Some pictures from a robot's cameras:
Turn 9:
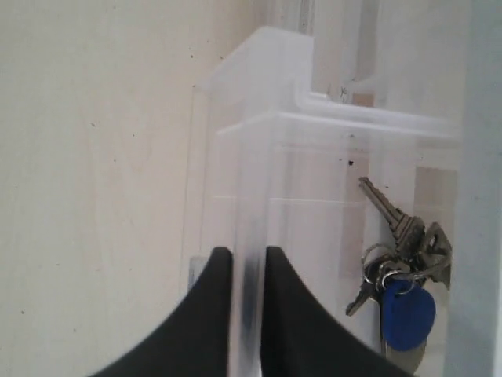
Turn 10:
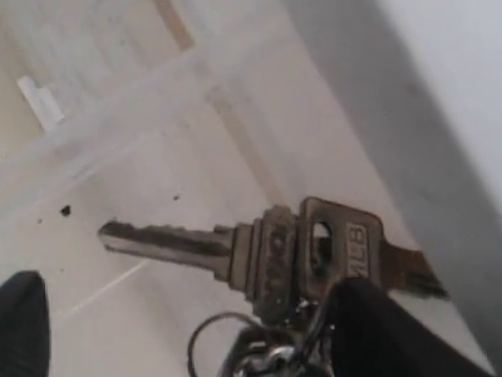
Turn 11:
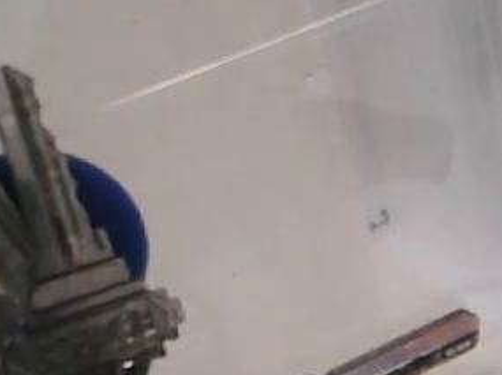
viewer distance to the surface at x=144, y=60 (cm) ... 26.3
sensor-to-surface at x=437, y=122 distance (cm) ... 29.7
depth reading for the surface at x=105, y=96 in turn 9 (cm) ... 29.1
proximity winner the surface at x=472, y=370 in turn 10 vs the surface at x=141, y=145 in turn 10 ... surface at x=472, y=370 in turn 10
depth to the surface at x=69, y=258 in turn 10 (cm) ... 27.2
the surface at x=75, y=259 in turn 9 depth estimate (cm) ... 28.3
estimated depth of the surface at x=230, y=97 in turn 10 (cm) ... 30.8
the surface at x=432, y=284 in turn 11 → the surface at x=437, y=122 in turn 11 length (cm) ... 6.0
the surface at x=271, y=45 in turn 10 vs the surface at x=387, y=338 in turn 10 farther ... surface at x=271, y=45 in turn 10
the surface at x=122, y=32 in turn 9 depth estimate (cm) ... 29.6
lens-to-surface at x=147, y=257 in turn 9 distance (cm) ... 30.1
